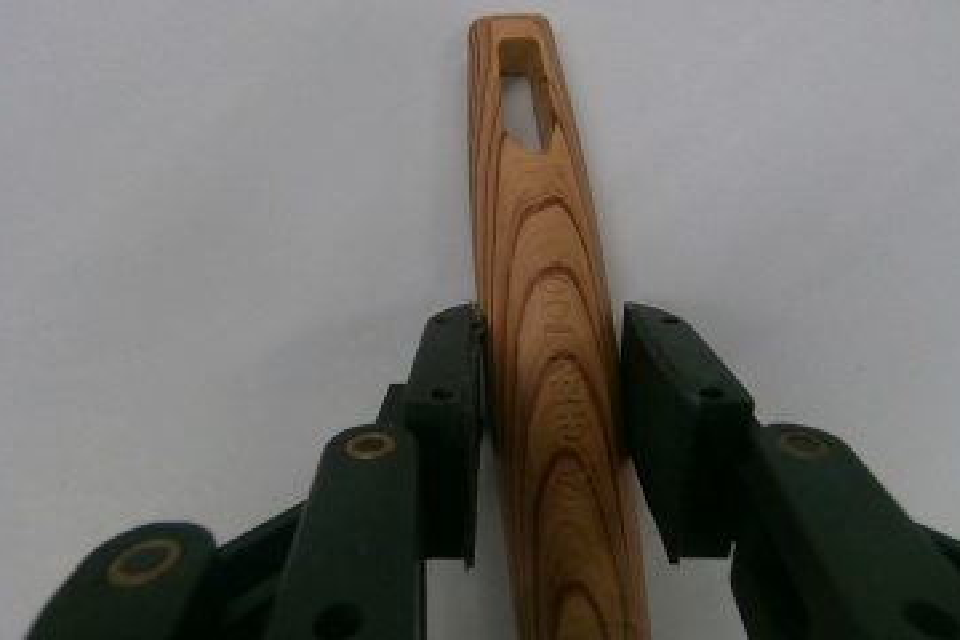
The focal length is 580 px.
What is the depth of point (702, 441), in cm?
7.0
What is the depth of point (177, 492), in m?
0.110
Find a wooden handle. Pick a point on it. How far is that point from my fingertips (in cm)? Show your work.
Where the fingertips would meet: pixel (543, 358), depth ~ 11.4 cm
Wooden handle: pixel (537, 257), depth ~ 8.9 cm
Ahead = object depth - fingertip depth = 8.9 - 11.4 = -2.5 cm
Right of the fingertips ~ -0.3 cm
Down from the fingertips ~ -1.7 cm
Distance = sqrt(ahead**2 + right**2 + down**2) = sqrt((-2.5)**2 + (-0.3)**2 + (-1.7)**2) = 3.0 cm
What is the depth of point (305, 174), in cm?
11.5
